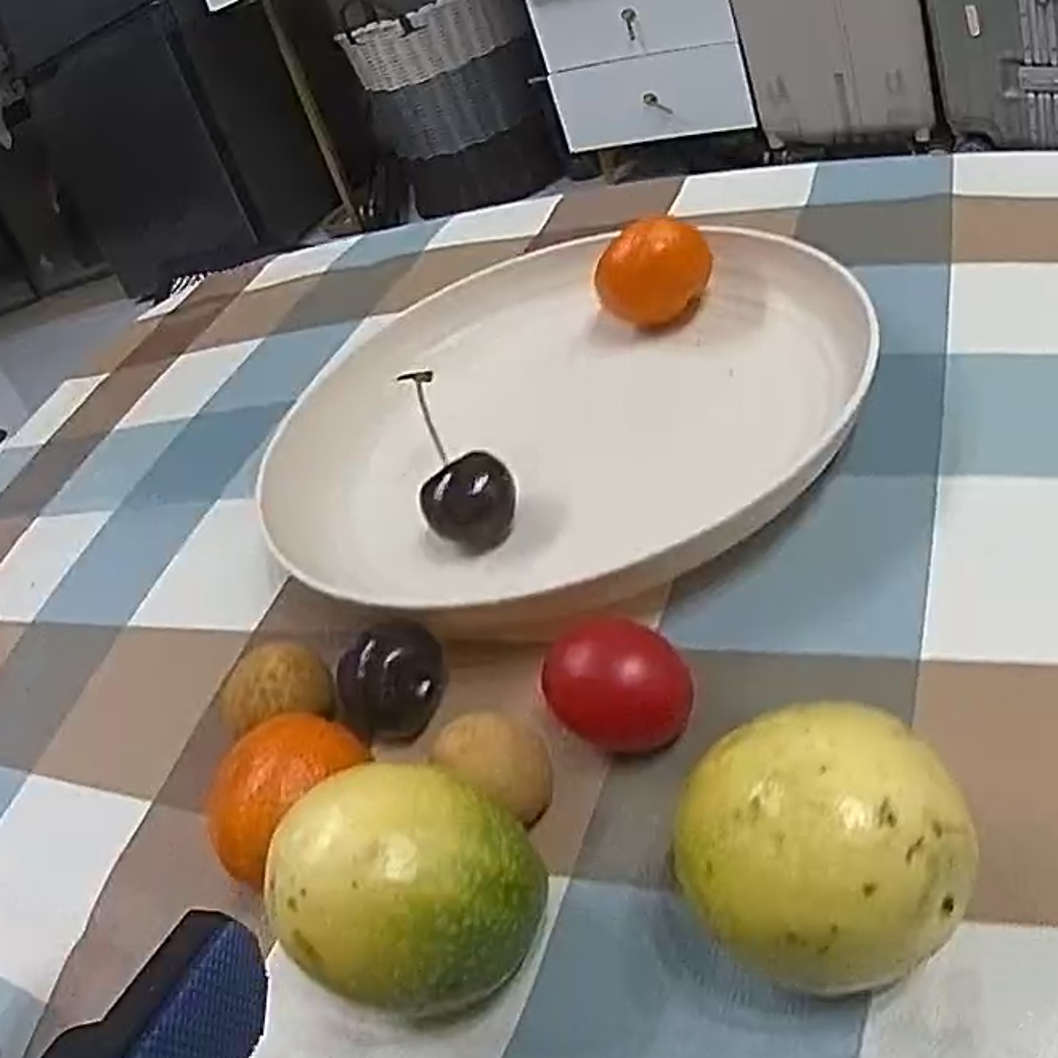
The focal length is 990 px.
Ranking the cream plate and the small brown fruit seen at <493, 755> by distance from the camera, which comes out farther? The cream plate.
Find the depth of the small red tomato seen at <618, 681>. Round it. 9in.
